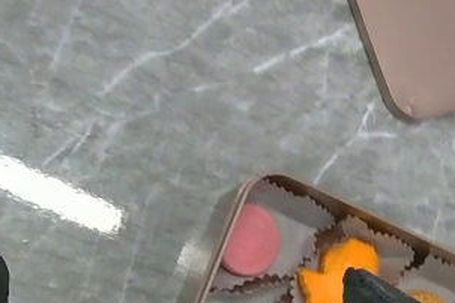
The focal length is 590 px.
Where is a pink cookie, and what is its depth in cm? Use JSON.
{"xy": [253, 245], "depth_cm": 35.7}
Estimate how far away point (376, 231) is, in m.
0.359
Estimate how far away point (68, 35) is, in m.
0.367
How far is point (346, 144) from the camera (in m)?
0.398
